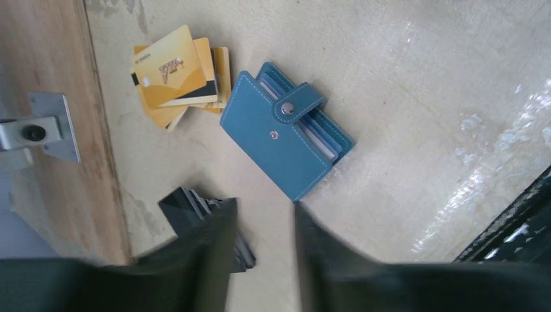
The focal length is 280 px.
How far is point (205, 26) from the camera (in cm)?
26.2
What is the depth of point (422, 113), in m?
0.201
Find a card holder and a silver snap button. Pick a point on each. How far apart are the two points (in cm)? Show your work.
Card holder: pixel (258, 119), depth ≈ 22.9 cm
Silver snap button: pixel (288, 108), depth ≈ 20.4 cm
Difference in the image plane ≈ 2.4 cm
Depth difference = 22.9 − 20.4 = 2.5 cm
Distance = √(difference in the image plane² + depth difference²) = √(2.4² + 2.5²) = 3.5 cm
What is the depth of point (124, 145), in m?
0.372
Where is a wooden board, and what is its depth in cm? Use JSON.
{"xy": [49, 60], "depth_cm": 37.3}
